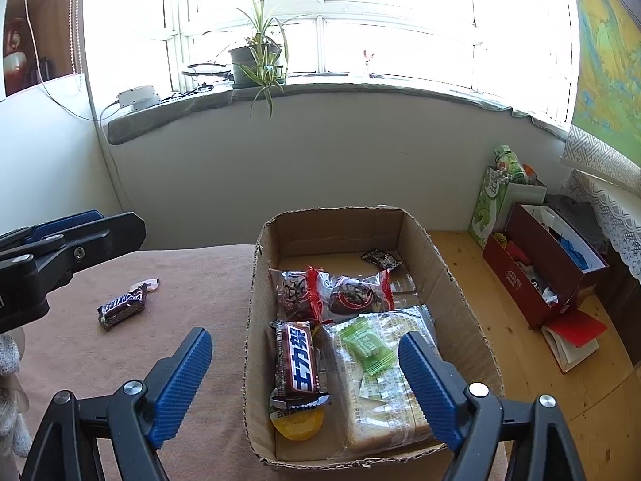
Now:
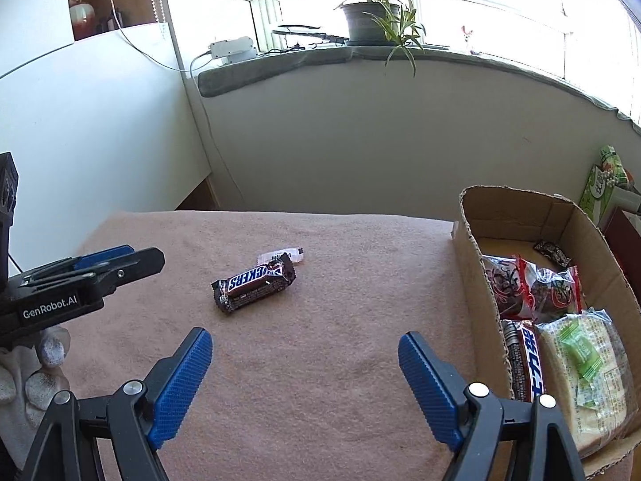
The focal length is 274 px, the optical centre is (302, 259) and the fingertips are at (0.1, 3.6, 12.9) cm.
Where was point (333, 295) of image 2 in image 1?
[173, 312]
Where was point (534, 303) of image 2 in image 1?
[327, 307]
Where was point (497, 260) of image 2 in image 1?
[290, 273]
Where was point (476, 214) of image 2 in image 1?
[294, 235]
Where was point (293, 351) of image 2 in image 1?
[143, 353]
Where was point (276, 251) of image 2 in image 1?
[142, 281]
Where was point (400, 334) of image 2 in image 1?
[214, 338]
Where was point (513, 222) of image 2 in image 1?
[335, 237]
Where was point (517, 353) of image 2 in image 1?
[280, 348]
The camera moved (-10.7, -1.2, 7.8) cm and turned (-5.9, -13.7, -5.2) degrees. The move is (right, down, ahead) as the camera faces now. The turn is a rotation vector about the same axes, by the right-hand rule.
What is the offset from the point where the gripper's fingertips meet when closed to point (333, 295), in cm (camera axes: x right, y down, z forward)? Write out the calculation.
Match in image 1: (173, 312)
Lens distortion: too large to triangulate
Depth ≈ 24.1 cm
Right of the camera = (x − centre x) × depth ÷ focal length = (333 − 302) × 24.1 ÷ 274 = 2.7 cm
Down from the camera = (y − centre y) × depth ÷ focal length = (295 − 259) × 24.1 ÷ 274 = 3.2 cm
Offset = (right, down, depth) − fingertips = (2.7, 3.2, 24.1) − (0.1, 3.6, 12.9) = (2.6, -0.4, 11.2) cm
Would the fingertips close on that exact spot? no
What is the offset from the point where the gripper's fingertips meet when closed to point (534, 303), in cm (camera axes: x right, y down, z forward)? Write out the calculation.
Match in image 1: (327, 307)
Lens distortion: too large to triangulate
Depth ≈ 15.1 cm
Right of the camera ≈ 17.8 cm
Down from the camera ≈ 3.4 cm
Offset = (right, down, depth) − fingertips = (17.8, 3.4, 15.1) − (0.1, 3.6, 12.9) = (17.7, -0.2, 2.2) cm
Would the fingertips close on that exact spot? no
